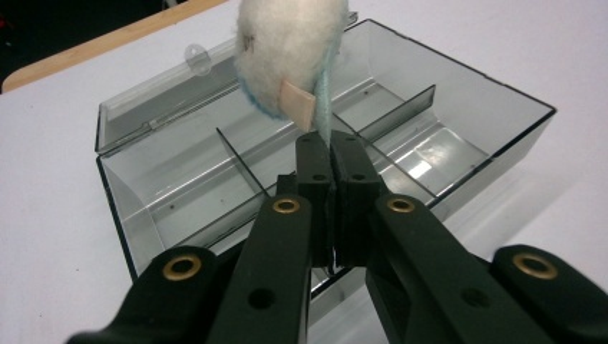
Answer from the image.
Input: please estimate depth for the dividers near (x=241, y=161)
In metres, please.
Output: 0.170 m
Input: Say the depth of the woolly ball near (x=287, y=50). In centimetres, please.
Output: 8.8 cm
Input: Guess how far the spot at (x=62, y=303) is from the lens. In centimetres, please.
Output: 16.2 cm
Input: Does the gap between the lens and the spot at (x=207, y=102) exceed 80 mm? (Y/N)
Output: Y
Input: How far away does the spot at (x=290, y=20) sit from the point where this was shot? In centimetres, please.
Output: 8.6 cm
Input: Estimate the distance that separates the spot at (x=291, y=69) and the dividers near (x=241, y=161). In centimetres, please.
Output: 8.9 cm
